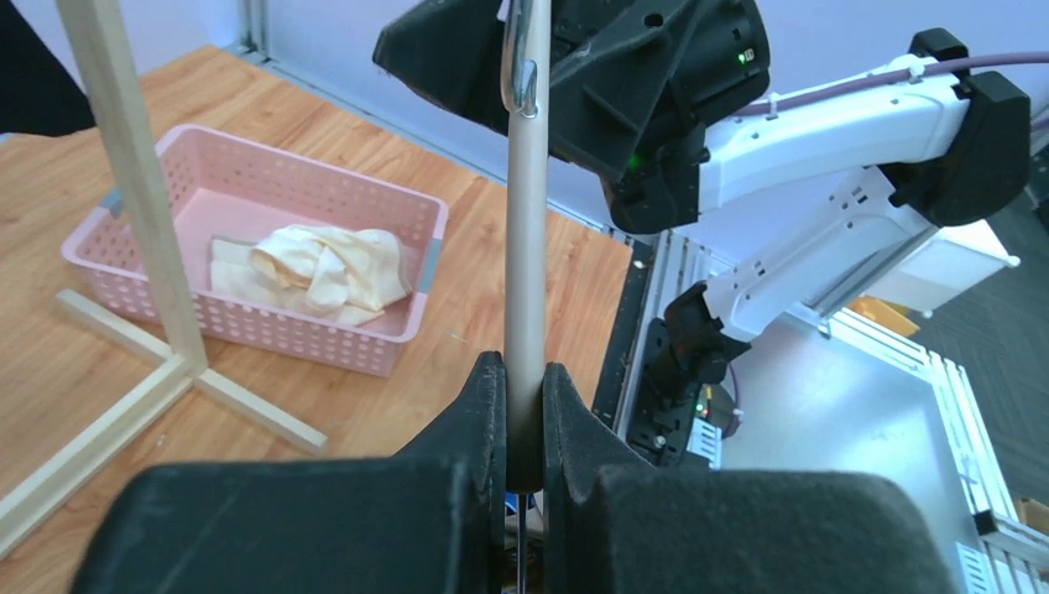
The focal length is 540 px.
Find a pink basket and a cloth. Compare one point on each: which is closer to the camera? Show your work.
Pink basket: at (245, 188), depth ≈ 61.4 cm
Cloth: at (318, 271), depth ≈ 49.8 cm
Depths: 49.8 < 61.4
Closer: cloth
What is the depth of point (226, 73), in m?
0.754
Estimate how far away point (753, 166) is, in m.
0.367
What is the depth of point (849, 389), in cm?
78.2
